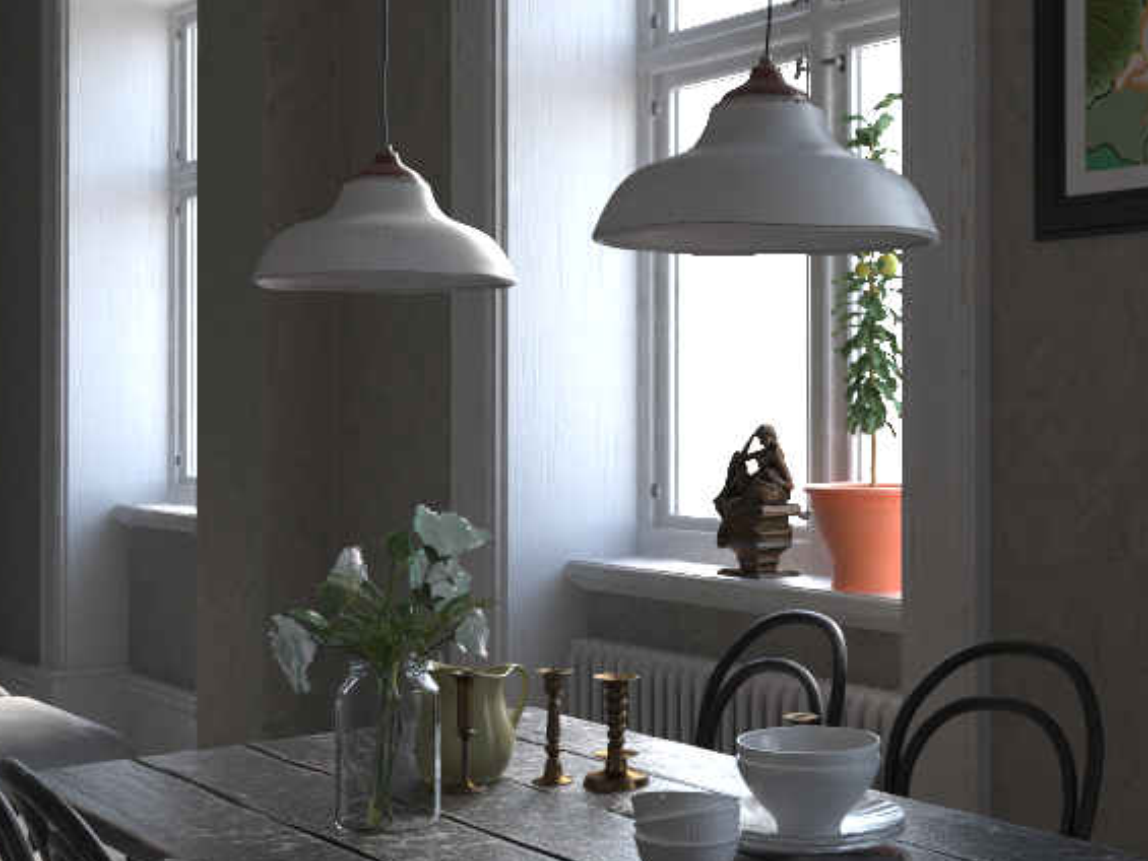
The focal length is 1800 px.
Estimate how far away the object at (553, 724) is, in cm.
261.5
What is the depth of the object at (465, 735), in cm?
256.2
